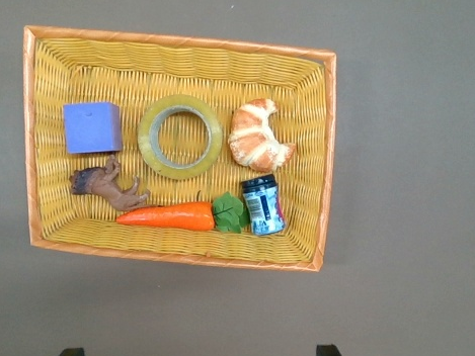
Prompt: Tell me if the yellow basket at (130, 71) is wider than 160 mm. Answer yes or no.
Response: yes

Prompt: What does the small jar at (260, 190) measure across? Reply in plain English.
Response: I'd say 42 mm.

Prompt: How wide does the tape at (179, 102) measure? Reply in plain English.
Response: My estimate is 109 mm.

